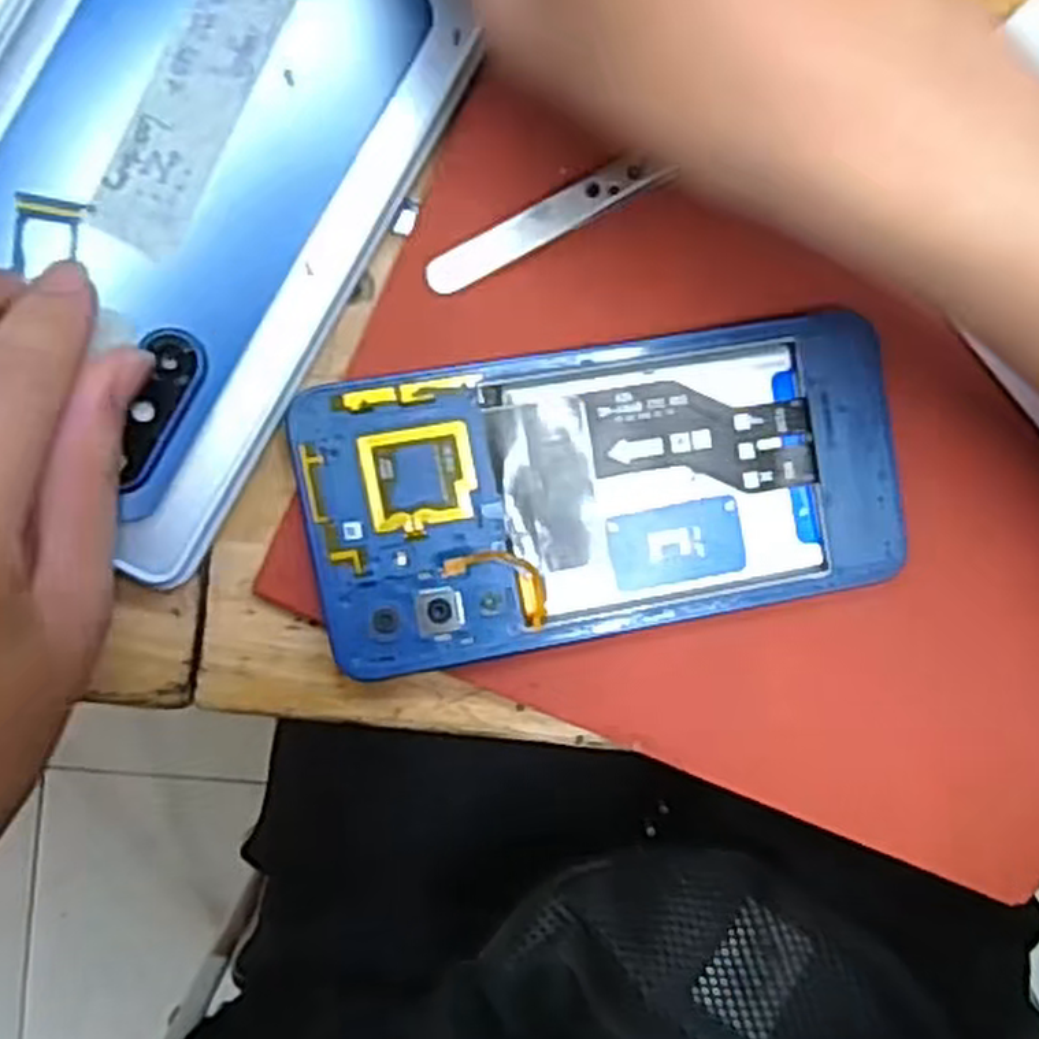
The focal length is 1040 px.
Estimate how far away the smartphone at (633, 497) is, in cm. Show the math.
Opposite edges: (304, 537), (894, 449)
Physical size across the view ≈ 16.1 cm
Size in pixels = sqrt((894 - 304)^2 + (537 - 449)^2) = 597 px
Depth = focal length * physical size / size in pixels = 1040 * 16.1 / 597 = 28.0 cm
